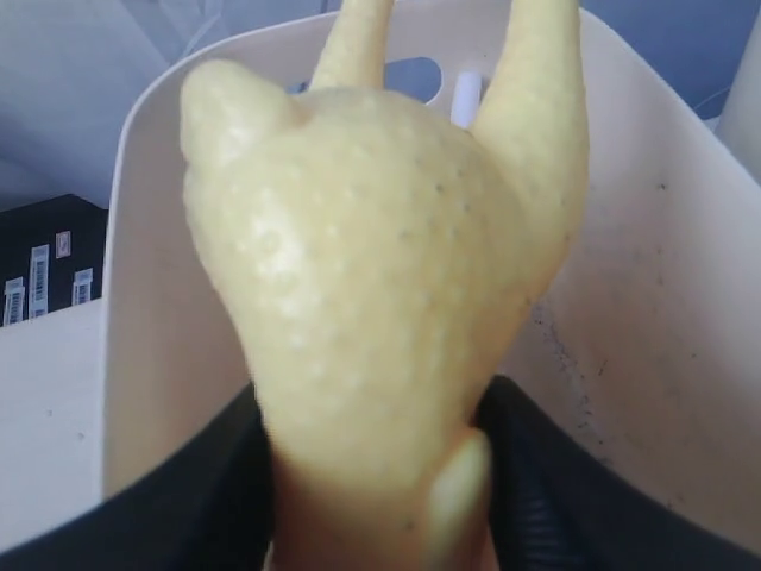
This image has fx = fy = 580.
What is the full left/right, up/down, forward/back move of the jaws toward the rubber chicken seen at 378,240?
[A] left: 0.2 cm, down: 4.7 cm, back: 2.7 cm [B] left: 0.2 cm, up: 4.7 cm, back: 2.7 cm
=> B
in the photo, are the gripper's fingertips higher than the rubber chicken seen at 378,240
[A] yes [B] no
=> B
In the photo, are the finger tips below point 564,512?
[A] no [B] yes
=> A
